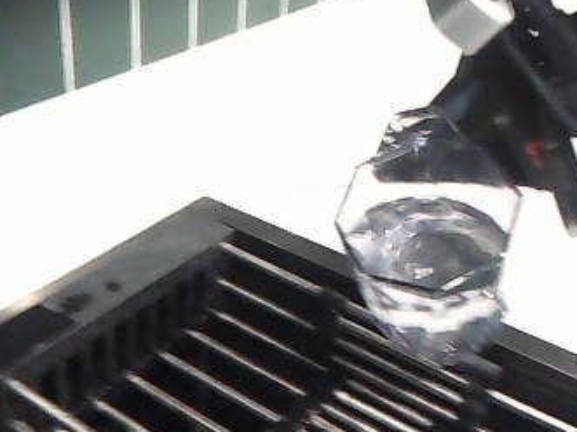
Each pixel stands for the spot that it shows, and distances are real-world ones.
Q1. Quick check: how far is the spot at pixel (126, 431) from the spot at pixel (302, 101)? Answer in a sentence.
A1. distance from the spot at pixel (126, 431) to the spot at pixel (302, 101) is roughly 42.4cm

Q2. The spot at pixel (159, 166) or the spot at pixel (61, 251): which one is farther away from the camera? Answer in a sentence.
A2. As for the spot at pixel (159, 166) and the spot at pixel (61, 251), the farther away is the spot at pixel (159, 166).

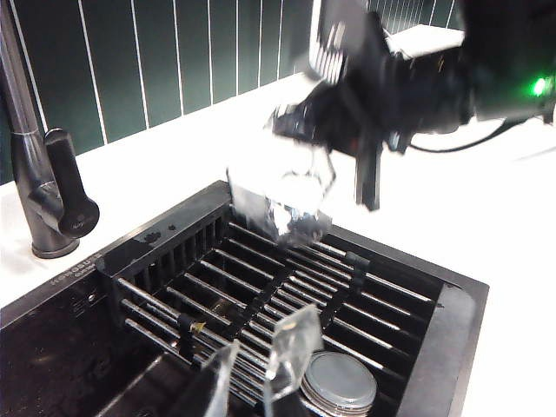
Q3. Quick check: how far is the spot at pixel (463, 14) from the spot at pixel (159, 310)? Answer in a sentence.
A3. distance from the spot at pixel (463, 14) to the spot at pixel (159, 310) is roughly 37.0cm

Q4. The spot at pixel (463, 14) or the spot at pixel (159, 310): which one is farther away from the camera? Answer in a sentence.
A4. As for the spot at pixel (463, 14) and the spot at pixel (159, 310), the farther away is the spot at pixel (159, 310).

